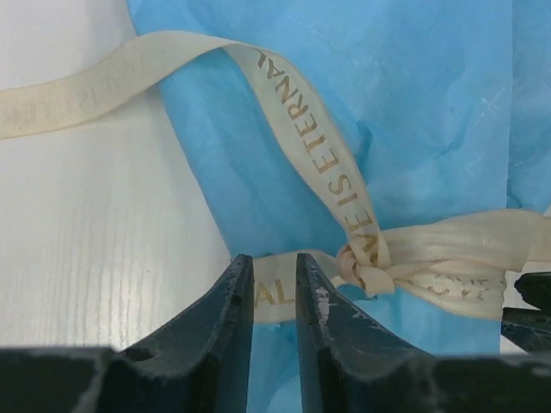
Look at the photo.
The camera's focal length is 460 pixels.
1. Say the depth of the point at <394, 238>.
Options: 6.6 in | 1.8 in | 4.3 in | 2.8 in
6.6 in
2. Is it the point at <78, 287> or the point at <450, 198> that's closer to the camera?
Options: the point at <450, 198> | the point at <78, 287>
the point at <450, 198>
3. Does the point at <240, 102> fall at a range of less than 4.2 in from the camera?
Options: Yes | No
No
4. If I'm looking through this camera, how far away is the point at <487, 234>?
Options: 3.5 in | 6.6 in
6.6 in
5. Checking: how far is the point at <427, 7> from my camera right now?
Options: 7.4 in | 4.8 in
7.4 in
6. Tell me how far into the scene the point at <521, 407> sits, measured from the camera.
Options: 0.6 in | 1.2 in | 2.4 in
1.2 in
